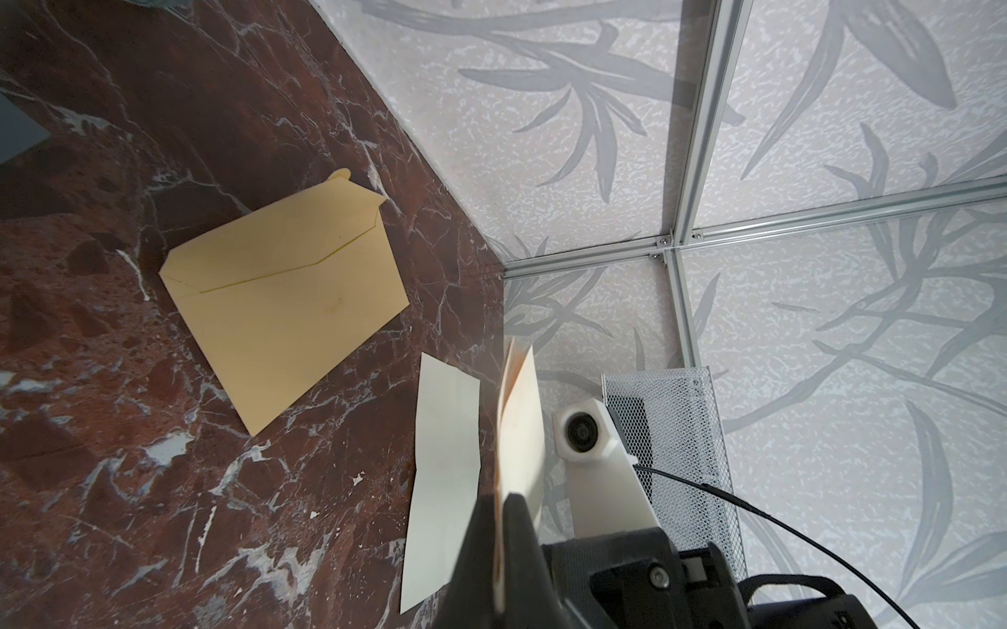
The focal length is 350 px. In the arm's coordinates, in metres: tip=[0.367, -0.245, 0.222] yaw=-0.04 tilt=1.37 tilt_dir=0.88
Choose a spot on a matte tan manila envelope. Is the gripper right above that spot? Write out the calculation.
Matte tan manila envelope: pixel (285, 286)
Spot straight below the gripper: (60, 503)
Error right in the image ≈ 0.072 m
Error up in the image ≈ 0.139 m
Image right, in the arm's axes = (cos(yaw), sin(yaw)) = (cos(-0.04), sin(-0.04)) = (0.999, -0.040)
Image up, in the arm's axes = (-sin(yaw), cos(yaw)) = (0.040, 0.999)
Move = error right * image right + error up * image up = 0.072 * (0.999, -0.040) + 0.139 * (0.040, 0.999) = (0.077, 0.136) m
New position = tip + move = (0.367, -0.245) + (0.077, 0.136) = (0.444, -0.109) m
Distance to move = sqrt(0.077^2 + 0.136^2) = 0.156 m
Lined up (within 0.02 m)? 0.156 >= 0.02, so no
